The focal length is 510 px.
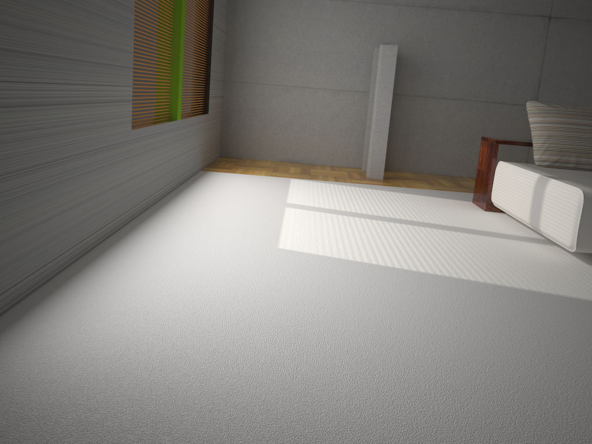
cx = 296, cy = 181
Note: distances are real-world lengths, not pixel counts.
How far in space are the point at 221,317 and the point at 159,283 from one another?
19.4 inches

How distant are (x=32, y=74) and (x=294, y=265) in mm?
1700

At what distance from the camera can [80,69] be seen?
8.75ft

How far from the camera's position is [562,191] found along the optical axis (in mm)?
3684

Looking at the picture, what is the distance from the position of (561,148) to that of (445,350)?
3.25m

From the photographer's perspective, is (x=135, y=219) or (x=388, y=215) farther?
(x=388, y=215)

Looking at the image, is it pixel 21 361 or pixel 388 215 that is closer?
pixel 21 361

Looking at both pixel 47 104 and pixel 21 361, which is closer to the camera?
pixel 21 361

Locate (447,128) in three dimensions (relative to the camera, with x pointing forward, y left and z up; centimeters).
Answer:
(733, -218, 75)

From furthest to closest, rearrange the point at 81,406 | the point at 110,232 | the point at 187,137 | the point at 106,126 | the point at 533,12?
1. the point at 533,12
2. the point at 187,137
3. the point at 110,232
4. the point at 106,126
5. the point at 81,406

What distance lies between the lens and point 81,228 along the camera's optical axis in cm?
285

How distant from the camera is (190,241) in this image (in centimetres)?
334

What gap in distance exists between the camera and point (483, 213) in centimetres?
499

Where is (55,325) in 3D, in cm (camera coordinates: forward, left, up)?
(209, 98, -59)

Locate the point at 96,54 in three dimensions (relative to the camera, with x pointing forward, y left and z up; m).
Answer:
(2.86, 1.11, 0.71)

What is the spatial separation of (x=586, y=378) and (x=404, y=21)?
5916 millimetres

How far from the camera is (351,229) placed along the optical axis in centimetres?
398

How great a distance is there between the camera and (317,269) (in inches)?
118

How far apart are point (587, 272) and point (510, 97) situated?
439cm

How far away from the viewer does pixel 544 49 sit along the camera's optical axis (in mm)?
7116

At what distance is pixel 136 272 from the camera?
2.74 metres

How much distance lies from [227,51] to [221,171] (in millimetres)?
1999

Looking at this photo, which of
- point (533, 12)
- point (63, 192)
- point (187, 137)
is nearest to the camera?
point (63, 192)
